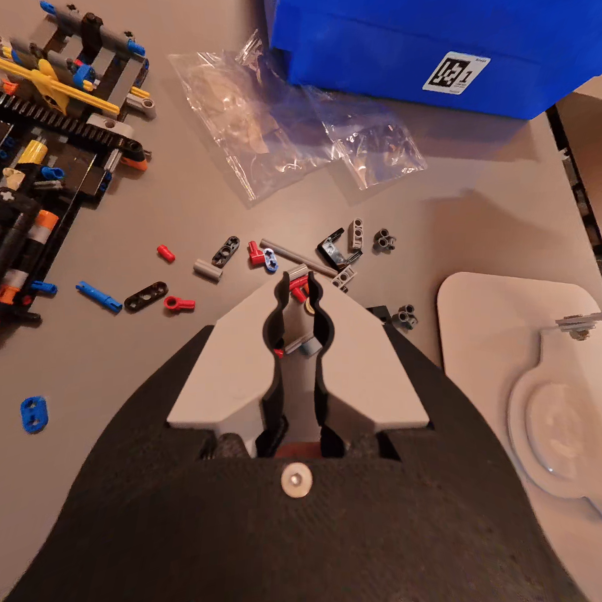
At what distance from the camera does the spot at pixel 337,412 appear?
71 mm
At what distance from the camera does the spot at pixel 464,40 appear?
185 mm
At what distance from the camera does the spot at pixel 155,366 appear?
142 mm
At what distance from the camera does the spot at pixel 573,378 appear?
201 mm
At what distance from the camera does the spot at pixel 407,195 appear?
214 mm
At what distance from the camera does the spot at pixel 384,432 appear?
62 mm
